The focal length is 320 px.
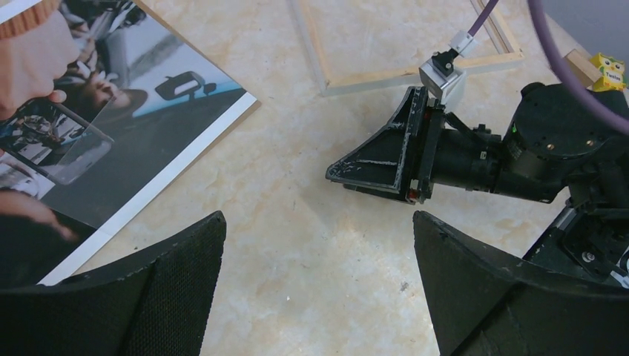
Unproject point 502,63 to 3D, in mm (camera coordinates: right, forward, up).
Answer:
(283, 492, 178)

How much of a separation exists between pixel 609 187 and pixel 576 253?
206 mm

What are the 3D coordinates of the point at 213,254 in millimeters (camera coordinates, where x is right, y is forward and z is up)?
(-43, 130, -31)

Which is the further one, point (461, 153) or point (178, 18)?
point (178, 18)

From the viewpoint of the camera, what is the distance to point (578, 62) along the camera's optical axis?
1.655ft

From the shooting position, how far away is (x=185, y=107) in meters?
0.38

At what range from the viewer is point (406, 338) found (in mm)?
348

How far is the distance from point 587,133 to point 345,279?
253 millimetres

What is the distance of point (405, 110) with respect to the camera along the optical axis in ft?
0.99

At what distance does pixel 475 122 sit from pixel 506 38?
0.17 meters

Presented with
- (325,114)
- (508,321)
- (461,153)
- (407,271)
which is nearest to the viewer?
(508,321)

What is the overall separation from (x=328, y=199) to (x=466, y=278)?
0.29 metres

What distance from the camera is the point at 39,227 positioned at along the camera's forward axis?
1.034 ft

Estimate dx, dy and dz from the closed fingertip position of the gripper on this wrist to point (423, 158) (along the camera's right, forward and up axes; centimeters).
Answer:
(9.6, 14.6, 3.7)

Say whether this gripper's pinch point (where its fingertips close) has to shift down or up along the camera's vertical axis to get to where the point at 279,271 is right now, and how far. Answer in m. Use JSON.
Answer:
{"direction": "down", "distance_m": 0.082}

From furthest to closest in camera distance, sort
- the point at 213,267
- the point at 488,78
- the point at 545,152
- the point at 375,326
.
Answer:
the point at 488,78, the point at 375,326, the point at 545,152, the point at 213,267

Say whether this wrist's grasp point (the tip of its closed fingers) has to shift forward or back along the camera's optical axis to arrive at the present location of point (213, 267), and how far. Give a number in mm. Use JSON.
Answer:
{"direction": "back", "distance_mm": 19}

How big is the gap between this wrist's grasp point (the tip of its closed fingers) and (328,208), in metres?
0.23

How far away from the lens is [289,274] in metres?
0.35

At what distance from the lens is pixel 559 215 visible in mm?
444

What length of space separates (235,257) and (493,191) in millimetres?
266

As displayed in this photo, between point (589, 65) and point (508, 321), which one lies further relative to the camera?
point (589, 65)

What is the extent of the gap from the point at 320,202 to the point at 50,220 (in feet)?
0.92

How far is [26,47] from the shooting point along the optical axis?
0.37 m

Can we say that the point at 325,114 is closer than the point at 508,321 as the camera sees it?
No

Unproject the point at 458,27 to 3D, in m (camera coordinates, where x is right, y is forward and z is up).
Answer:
(0.227, 0.523, 0.248)

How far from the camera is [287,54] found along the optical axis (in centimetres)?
44.3
